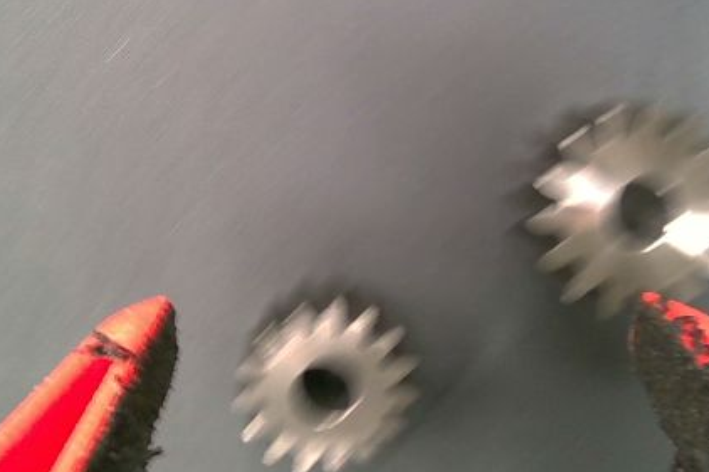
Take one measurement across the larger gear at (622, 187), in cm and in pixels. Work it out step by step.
Real size ≈ 4.9 cm
Edge pixels: (584, 126), (691, 297)
Size in the image = sqrt((691 - 584)^2 + (297 - 126)^2) = 202 px
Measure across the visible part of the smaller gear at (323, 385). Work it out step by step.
Real size ≈ 4.3 cm
Edge pixels: (269, 327), (380, 446)
Size in the image = sqrt((380 - 269)^2 + (446 - 327)^2) = 163 px
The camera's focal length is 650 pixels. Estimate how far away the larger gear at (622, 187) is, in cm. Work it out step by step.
Depth = focal length * real size / size in the image = 650 * 4.9 / 202 = 15.8 cm
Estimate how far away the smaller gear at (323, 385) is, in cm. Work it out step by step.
Depth = focal length * real size / size in the image = 650 * 4.3 / 163 = 17.1 cm
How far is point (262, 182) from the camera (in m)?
0.176
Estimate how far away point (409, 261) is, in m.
0.181
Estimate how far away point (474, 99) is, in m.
0.177
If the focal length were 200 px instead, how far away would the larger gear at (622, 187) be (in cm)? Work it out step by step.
Depth = focal length * real size / size in the image = 200 * 4.9 / 202 = 4.9 cm
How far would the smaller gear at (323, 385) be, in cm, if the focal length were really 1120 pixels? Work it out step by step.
Depth = focal length * real size / size in the image = 1120 * 4.3 / 163 = 29.5 cm
